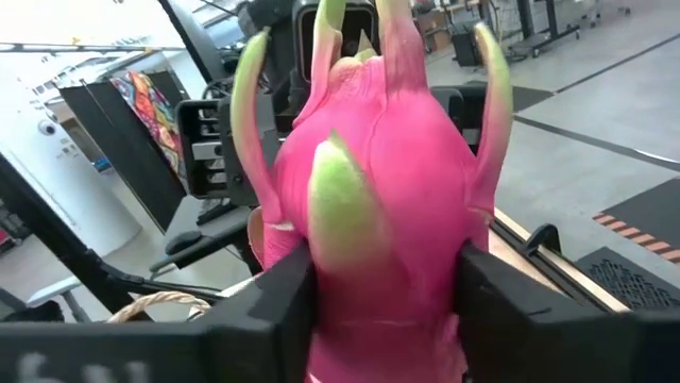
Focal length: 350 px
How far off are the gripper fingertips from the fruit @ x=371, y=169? 1.3 in
